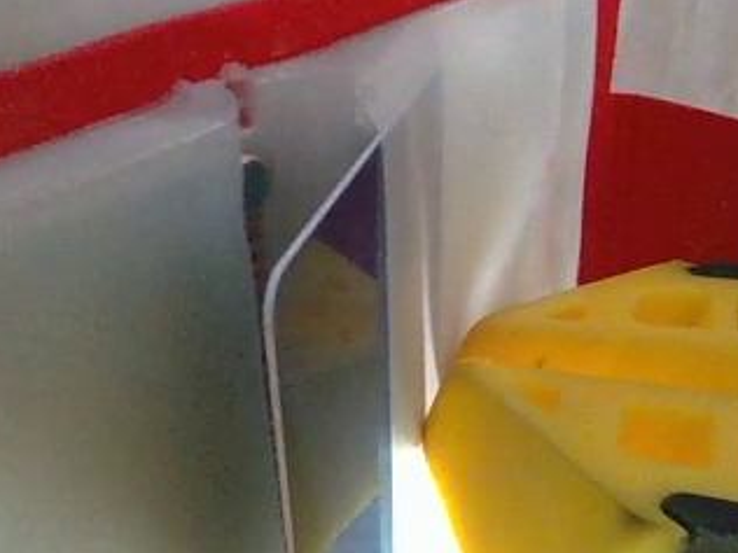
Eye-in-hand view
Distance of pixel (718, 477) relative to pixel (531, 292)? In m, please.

0.054 meters.

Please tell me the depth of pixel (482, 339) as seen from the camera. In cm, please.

12.9 centimeters.

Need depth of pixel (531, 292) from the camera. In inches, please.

5.7 inches.

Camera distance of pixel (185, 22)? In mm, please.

83 millimeters.

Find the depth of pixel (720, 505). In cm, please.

9.1 centimeters.

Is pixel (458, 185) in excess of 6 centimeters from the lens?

Yes.

